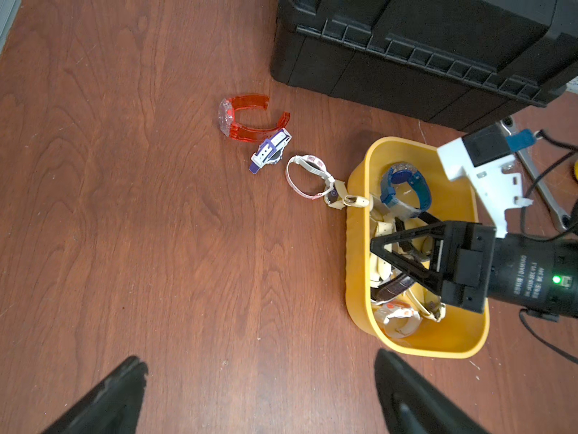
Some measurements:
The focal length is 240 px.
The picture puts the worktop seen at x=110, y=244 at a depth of 26.3 centimetres.
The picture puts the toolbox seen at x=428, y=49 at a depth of 32.3 centimetres.
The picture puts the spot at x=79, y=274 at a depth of 24.7 centimetres.
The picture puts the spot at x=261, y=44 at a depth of 39.5 centimetres.
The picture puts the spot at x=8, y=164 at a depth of 25.0 centimetres.
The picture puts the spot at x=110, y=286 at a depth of 25.4 centimetres.
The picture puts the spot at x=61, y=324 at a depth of 23.2 centimetres.
